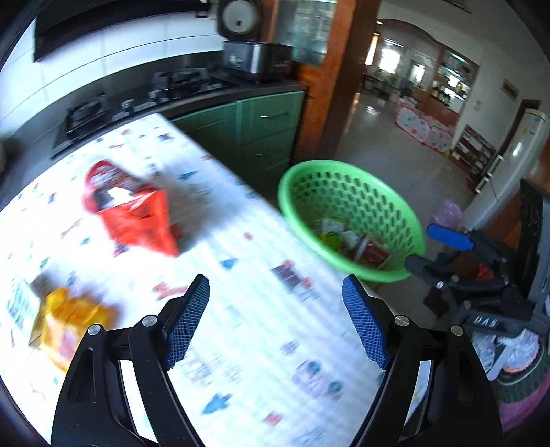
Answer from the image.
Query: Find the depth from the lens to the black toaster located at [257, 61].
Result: 69.6 cm
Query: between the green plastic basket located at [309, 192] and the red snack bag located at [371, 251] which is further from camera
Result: The green plastic basket
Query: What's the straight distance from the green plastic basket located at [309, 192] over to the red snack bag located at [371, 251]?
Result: 17.5 cm
